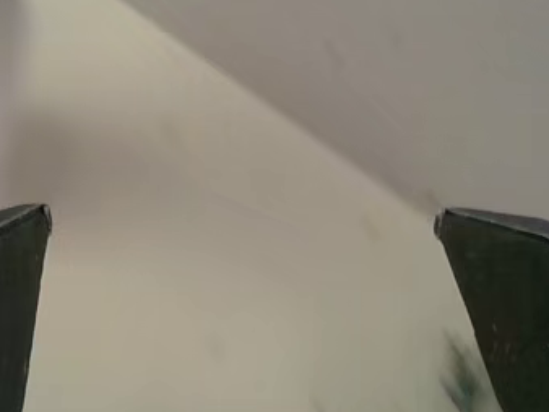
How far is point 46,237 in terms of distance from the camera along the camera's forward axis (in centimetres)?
10.3

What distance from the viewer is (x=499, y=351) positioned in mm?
92

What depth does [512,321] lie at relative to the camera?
8.9 cm

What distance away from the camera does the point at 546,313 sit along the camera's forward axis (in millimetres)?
81

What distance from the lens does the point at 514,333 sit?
0.290 feet

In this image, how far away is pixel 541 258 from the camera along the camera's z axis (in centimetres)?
8.2

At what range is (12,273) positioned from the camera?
0.08m
